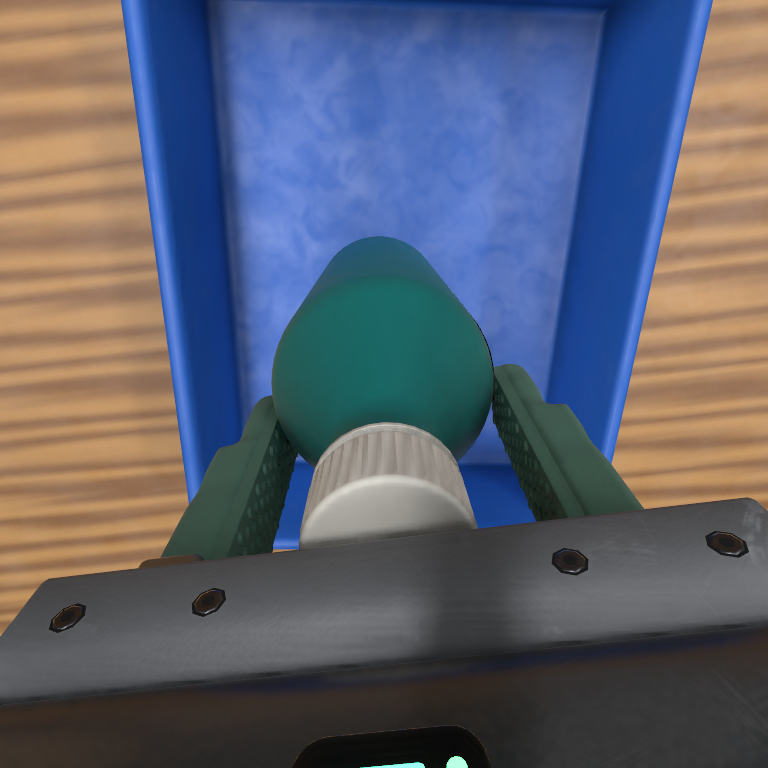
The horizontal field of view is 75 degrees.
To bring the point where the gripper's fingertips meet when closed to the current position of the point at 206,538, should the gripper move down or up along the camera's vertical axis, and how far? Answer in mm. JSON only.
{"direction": "down", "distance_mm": 24}

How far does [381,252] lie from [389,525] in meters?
0.14

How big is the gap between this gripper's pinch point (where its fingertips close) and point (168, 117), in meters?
0.29

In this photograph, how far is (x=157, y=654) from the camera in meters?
0.06

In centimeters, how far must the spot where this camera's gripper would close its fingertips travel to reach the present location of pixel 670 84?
30.7

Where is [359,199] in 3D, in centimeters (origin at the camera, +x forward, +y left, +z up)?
(45.1, 2.2, 16.8)

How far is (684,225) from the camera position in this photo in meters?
0.47

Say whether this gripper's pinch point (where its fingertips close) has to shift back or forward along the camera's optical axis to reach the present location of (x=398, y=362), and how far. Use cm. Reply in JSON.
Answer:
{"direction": "back", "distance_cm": 4.8}

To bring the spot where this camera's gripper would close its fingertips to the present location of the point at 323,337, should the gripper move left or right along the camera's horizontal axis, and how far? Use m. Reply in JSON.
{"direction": "left", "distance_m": 0.018}

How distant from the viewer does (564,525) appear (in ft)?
0.24

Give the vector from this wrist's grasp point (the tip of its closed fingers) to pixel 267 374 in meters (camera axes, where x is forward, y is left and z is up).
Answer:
(0.346, 0.122, 0.017)

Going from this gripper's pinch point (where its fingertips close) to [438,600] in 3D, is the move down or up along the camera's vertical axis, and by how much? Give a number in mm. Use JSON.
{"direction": "down", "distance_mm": 21}

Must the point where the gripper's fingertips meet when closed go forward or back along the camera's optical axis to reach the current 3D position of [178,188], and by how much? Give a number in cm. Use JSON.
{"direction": "forward", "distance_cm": 18.3}

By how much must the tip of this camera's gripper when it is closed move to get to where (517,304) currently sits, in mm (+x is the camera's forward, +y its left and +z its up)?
(325, -129, 86)

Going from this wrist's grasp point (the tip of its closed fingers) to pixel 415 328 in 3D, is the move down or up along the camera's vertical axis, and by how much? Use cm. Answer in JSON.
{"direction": "up", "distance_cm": 2.1}

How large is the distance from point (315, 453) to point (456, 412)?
3.6 centimetres

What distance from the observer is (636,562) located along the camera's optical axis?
66 millimetres

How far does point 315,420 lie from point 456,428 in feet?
0.11

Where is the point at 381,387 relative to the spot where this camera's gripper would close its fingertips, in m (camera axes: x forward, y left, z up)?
(-0.053, 0.003, 0.007)

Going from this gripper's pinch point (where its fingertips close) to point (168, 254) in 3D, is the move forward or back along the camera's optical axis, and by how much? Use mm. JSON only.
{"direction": "forward", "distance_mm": 175}
